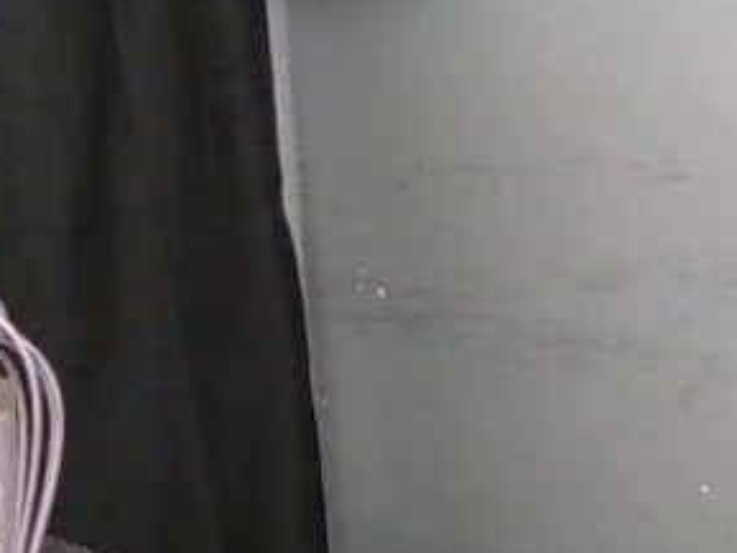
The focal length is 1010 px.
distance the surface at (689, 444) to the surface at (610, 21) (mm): 319
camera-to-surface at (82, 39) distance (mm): 903
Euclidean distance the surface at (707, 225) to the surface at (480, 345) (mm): 232
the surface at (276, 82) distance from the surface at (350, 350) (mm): 256
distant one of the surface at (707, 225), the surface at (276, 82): surface at (276, 82)
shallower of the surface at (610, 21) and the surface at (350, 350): surface at (610, 21)
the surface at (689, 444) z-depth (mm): 726
